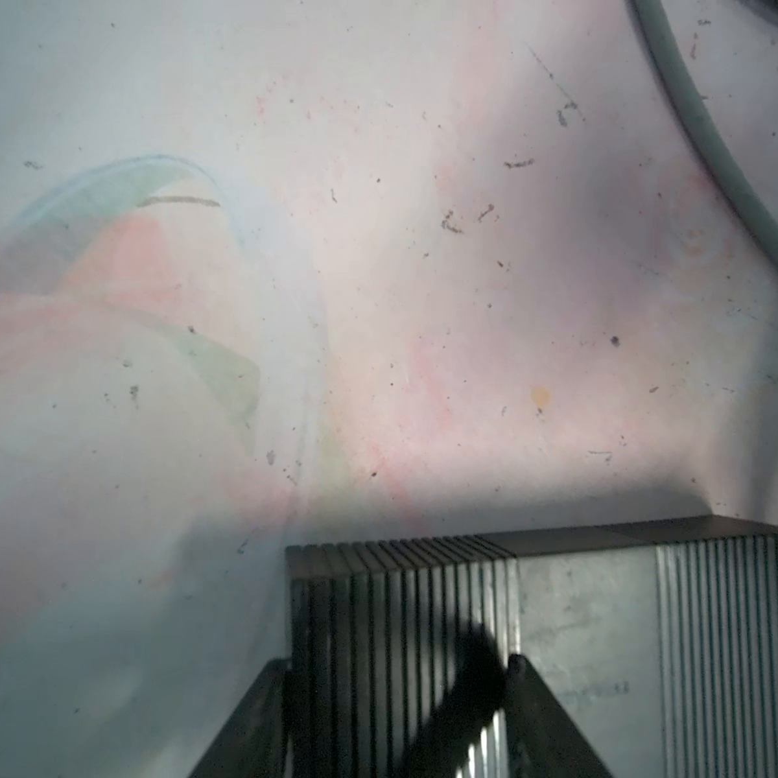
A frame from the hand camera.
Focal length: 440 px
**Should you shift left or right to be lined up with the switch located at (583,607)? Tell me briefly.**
Looks like right.

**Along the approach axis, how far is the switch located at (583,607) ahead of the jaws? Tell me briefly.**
Still 0.8 cm.

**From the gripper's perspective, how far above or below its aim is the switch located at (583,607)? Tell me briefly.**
Approximately 1.0 cm up.

